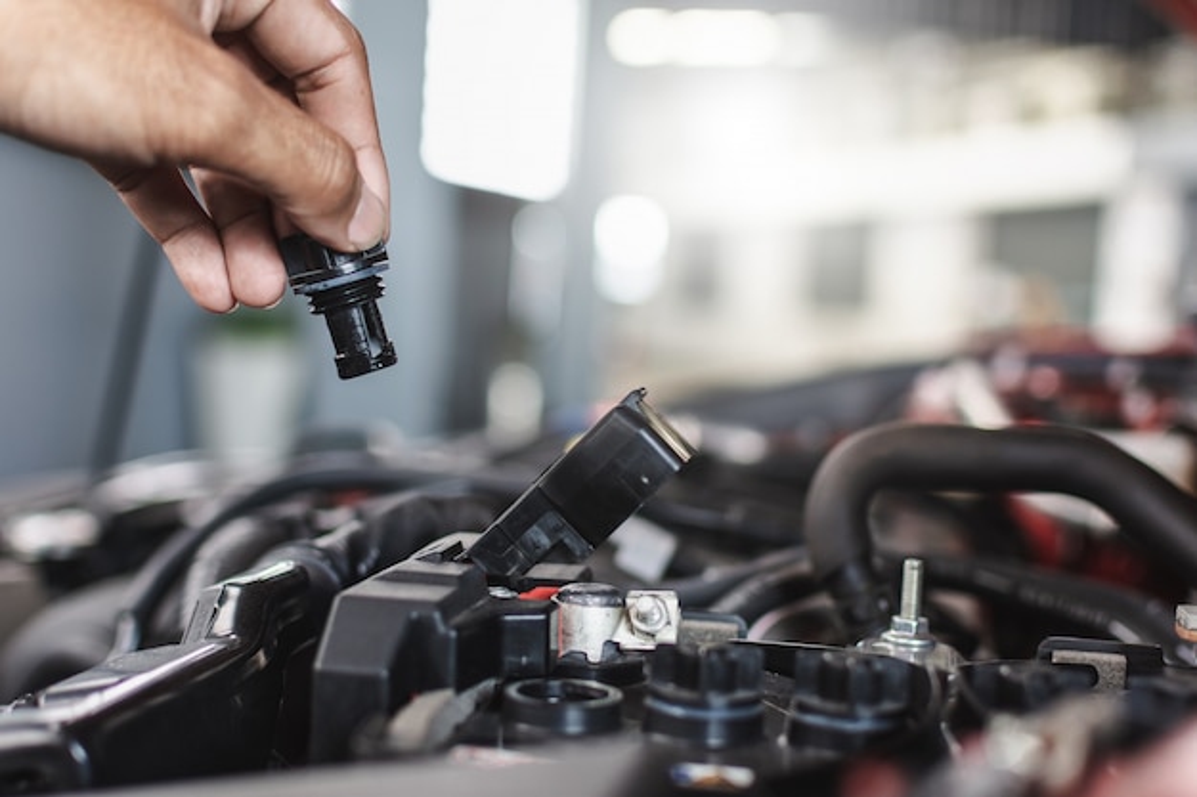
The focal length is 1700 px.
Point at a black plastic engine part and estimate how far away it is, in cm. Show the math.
Position in the image: (417, 643)
Endpoints: (312, 694), (582, 572)
Span in pixels = √((582 - 312)² + (694 - 572)²) = 296 px
Physical span ≈ 7.5 cm
Depth = focal length · physical span / span in pixels = 1700 · 7.5 / 296 = 43.1 cm
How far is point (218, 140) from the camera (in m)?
0.47
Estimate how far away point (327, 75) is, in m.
0.58
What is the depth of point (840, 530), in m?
0.57
